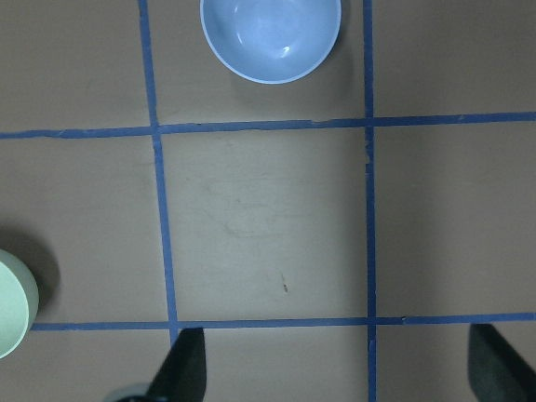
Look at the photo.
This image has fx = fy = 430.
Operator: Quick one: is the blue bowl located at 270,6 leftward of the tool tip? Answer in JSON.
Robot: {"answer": true}
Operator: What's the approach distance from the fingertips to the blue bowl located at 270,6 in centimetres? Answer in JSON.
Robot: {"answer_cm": 31.8}
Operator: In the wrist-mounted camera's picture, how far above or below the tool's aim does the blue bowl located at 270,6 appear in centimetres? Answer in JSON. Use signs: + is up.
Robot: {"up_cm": 20.5}
